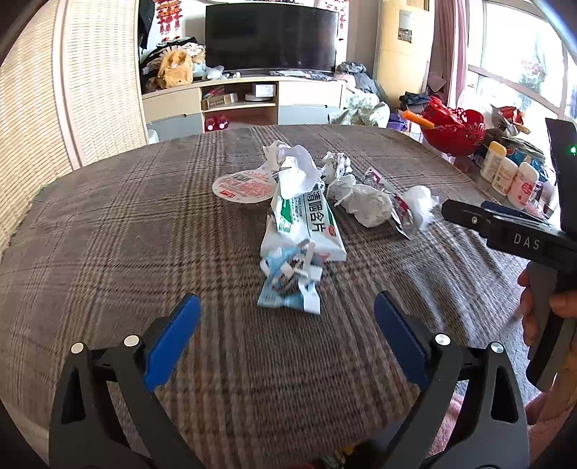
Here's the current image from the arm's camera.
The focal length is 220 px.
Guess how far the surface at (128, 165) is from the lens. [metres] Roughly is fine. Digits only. 0.32
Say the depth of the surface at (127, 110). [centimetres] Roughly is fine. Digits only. 63
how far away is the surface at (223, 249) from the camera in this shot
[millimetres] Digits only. 185
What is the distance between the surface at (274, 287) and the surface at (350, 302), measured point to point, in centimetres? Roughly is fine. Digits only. 6
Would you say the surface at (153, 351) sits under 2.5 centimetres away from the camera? No.
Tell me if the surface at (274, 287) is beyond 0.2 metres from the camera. No.
